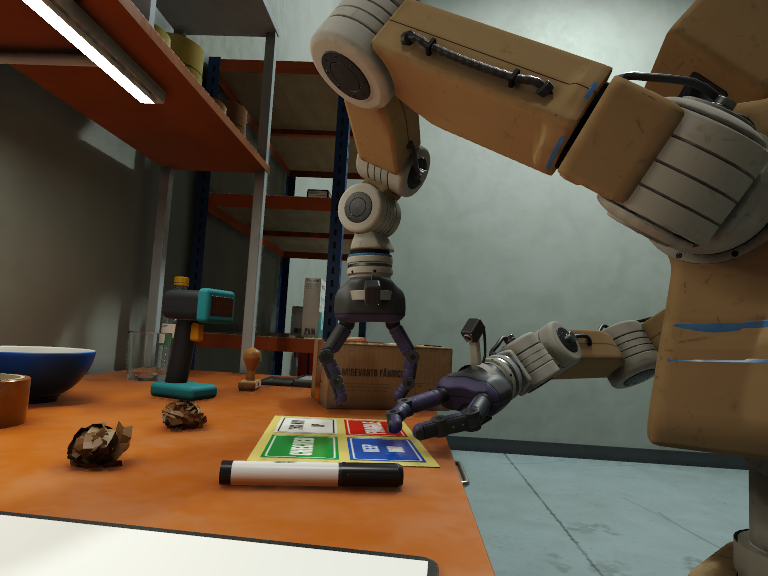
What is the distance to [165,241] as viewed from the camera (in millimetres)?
1306

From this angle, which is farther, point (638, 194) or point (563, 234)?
point (563, 234)

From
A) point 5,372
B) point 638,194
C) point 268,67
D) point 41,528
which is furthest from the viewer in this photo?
point 268,67

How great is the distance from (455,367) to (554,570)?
2.41 m

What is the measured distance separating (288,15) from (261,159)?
67.12 inches

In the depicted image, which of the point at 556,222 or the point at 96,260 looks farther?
the point at 556,222

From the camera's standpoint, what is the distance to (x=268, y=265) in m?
2.47

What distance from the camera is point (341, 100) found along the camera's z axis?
5.235ft

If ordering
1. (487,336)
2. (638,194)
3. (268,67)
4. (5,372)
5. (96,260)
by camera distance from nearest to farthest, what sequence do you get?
(638,194) → (5,372) → (96,260) → (268,67) → (487,336)

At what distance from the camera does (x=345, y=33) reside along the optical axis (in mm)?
449

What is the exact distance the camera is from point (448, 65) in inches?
16.67

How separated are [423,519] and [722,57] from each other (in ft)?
1.78

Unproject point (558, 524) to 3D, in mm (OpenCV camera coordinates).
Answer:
(943, 1278, 2835)

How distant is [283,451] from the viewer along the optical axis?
1.610 feet

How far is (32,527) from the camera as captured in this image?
278mm

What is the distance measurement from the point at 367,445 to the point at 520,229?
4.39 metres

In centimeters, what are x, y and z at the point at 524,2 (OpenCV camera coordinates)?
(130.6, -265.3, 487.7)

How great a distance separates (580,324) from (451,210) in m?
1.51

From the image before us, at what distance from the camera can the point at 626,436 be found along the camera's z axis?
176.96 inches

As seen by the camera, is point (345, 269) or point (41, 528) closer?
point (41, 528)

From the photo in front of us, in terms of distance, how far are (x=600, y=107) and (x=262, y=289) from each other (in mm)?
2141

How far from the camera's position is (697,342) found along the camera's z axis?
44.7cm

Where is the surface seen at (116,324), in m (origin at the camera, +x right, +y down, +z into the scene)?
(-0.619, 0.084, 1.214)
